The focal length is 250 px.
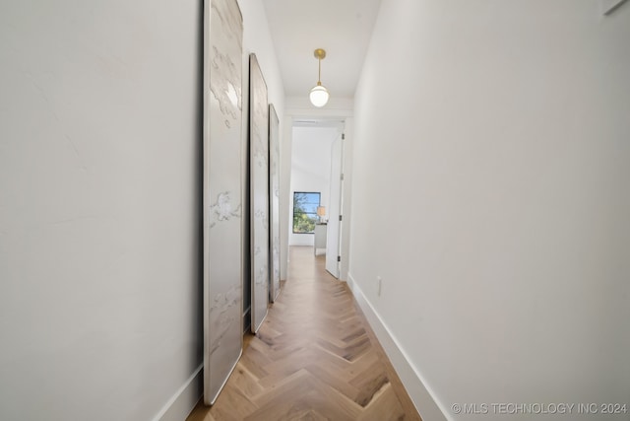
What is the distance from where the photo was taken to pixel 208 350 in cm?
121

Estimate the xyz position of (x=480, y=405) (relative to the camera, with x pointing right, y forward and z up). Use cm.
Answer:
(53, 81, -63)

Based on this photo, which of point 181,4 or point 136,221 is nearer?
point 136,221

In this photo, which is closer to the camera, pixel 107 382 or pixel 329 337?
pixel 107 382

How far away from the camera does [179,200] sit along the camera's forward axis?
1091mm

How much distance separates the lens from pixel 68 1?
1.93 feet

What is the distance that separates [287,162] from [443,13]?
298cm

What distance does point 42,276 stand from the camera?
0.56 metres

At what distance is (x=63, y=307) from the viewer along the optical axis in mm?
601

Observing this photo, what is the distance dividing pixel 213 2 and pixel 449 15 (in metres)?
1.13

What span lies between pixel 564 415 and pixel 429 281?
2.17 ft

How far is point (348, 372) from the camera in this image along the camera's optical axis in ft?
5.24

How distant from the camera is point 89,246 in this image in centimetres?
66

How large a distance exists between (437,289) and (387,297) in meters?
0.78

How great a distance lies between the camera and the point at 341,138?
4.15m

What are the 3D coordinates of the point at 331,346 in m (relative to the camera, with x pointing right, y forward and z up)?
(0.12, 1.92, -1.03)

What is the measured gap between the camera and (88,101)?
0.64 metres

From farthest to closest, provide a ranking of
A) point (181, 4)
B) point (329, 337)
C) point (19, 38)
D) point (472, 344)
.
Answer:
point (329, 337) > point (181, 4) > point (472, 344) > point (19, 38)

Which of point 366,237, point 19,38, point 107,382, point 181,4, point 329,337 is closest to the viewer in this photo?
point 19,38

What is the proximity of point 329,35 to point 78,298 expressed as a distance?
121 inches

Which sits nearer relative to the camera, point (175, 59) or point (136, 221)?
point (136, 221)

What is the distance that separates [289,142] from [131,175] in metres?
3.31

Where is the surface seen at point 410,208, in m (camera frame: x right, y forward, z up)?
(0.57, 1.49, 0.01)
